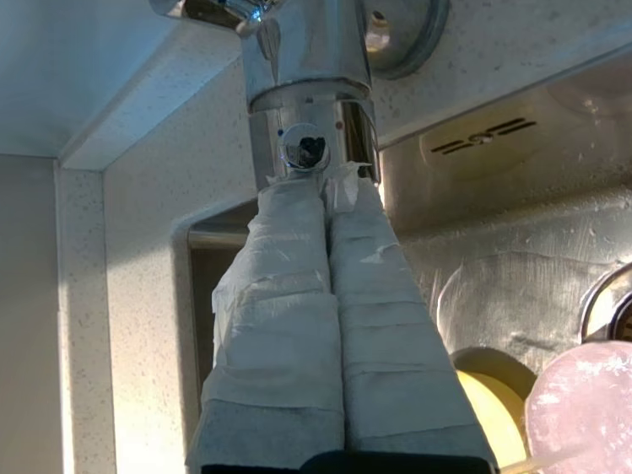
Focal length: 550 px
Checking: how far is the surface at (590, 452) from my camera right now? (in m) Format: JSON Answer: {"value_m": 0.356}
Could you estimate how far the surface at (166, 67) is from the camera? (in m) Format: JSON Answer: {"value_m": 0.335}
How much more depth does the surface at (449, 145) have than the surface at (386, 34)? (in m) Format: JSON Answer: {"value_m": 0.050}
